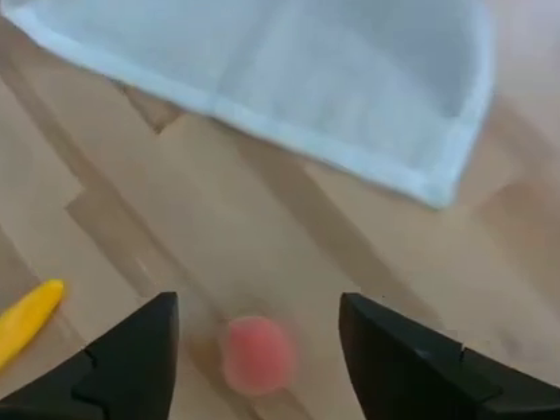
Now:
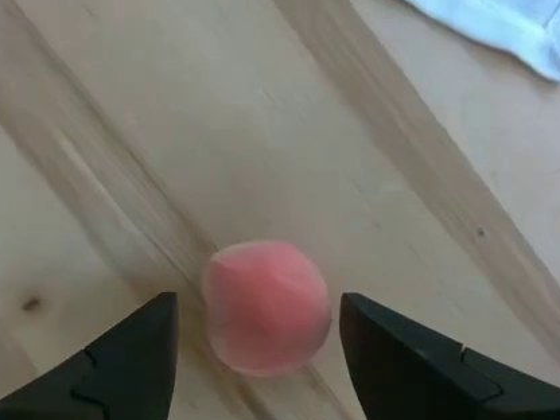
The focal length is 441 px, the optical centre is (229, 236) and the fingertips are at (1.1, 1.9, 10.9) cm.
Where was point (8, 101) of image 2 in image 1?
[107, 239]
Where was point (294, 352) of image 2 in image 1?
[277, 382]
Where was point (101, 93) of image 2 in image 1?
[159, 231]
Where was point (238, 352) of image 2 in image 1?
[242, 380]
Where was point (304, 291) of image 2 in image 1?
[280, 346]
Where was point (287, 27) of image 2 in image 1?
[267, 187]
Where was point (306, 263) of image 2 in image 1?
[279, 331]
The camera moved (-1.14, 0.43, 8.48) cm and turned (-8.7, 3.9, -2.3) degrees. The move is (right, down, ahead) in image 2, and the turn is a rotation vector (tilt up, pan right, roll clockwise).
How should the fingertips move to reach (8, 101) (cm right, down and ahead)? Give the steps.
In image 1: (107, 239)
Lens distortion: small
Corrected for the turn = (107, 239) rotated by (8.7, -3.9, 2.3) degrees = (74, 165)
Shift in x = 74 − 8 = 66 px
Pixels from centre = 74 − 229 = -155 px
Depth = (focal length × move right − pixels from centre × move ahead) / shift = (441 × (-1.14) − (-155) × 8.48) / 66 = (-502.74 − (-1314.4)) / 66 = 811.66 / 66 = 12.3 cm
Right of the camera = (x − centre x) × depth / focal length = (8 − 229) × 12.3 / 441 = -6.2 cm
Down from the camera = (y − centre y) × depth / focal length = (101 − 236) × 12.3 / 441 = -3.8 cm
Offset = (right, down, depth) − fingertips = (-6.2, -3.8, 12.3) − (1.1, 1.9, 10.9) = (-7.3, -5.7, 1.4) cm
Would closing now pinch that exact spot? no
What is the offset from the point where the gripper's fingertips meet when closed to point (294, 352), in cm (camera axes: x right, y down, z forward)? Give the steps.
In image 1: (277, 382)
Lens distortion: small
Corrected for the turn = (277, 382) rotated by (8.7, -3.9, 2.3) degrees = (241, 311)
Shift in x = 241 − 294 = -53 px
Pixels from centre = 241 − 229 = 12 px
Depth = (focal length × move right − pixels from centre × move ahead) / shift = (441 × (-1.14) − 12 × 8.48) / (-53) = (-502.74 − 101.76) / (-53) = -604.5 / (-53) = 11.4 cm
Right of the camera = (x − centre x) × depth / focal length = (294 − 229) × 11.4 / 441 = 1.7 cm
Down from the camera = (y − centre y) × depth / focal length = (352 − 236) × 11.4 / 441 = 3.0 cm
Offset = (right, down, depth) − fingertips = (1.7, 3.0, 11.4) − (1.1, 1.9, 10.9) = (0.6, 1.1, 0.5) cm
Would closing now pinch that exact spot? maybe
